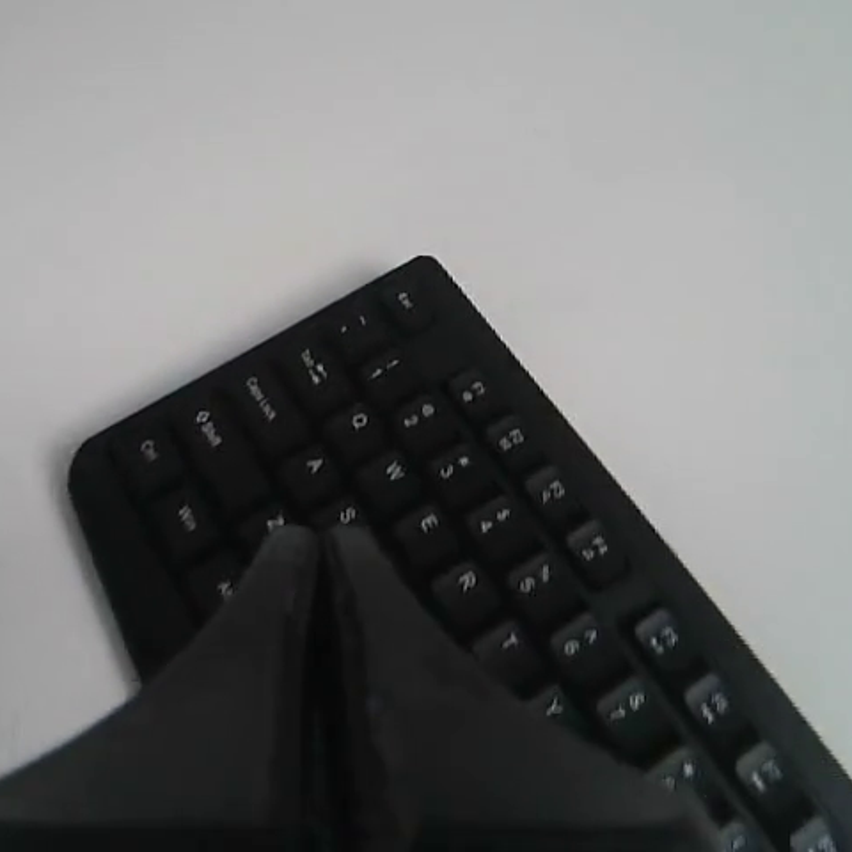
Prompt: Find: distance between gripper tips and the keyboard at column 386, row 416. Answer in a sentence.
Response: Right now, the keyboard at column 386, row 416 is 151 mm from the gripper tips.

